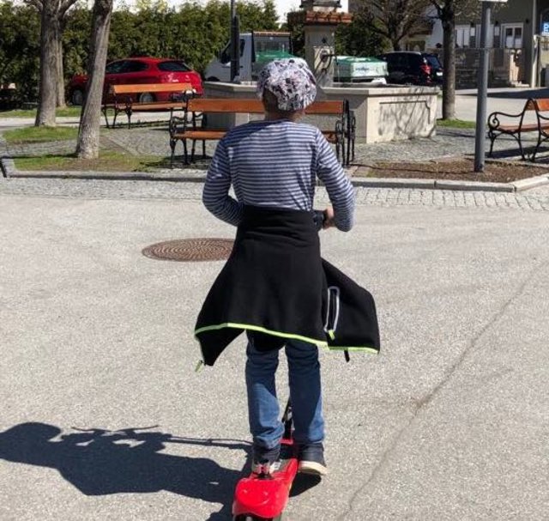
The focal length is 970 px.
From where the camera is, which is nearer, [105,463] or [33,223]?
[105,463]

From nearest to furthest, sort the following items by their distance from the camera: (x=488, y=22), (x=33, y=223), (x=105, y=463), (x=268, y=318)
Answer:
(x=268, y=318)
(x=105, y=463)
(x=33, y=223)
(x=488, y=22)

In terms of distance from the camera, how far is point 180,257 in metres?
8.45

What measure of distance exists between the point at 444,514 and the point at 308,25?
1603cm

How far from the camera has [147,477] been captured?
13.6ft

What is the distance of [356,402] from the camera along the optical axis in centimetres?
503

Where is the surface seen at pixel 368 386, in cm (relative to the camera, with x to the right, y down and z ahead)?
(51, 68, 526)

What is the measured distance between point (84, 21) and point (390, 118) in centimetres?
1962

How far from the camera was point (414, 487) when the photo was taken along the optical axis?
406 cm

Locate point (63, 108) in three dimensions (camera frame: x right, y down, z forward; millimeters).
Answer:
(-6116, -4410, 28266)

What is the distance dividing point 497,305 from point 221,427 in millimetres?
2916

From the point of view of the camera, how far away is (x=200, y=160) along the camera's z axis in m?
14.9

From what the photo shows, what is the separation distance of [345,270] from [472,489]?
13.3 feet

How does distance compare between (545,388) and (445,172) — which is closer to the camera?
(545,388)

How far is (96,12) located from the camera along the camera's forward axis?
48.4 feet

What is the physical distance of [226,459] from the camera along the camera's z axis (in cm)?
432

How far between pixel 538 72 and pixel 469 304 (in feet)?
141

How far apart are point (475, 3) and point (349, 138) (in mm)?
20318

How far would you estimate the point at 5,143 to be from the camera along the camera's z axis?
17875 mm

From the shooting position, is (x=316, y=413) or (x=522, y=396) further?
(x=522, y=396)

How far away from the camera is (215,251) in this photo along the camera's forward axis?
8648 millimetres

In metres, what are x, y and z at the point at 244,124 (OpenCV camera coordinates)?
(-0.11, -0.52, 3.77)

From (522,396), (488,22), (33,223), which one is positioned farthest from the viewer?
(488,22)
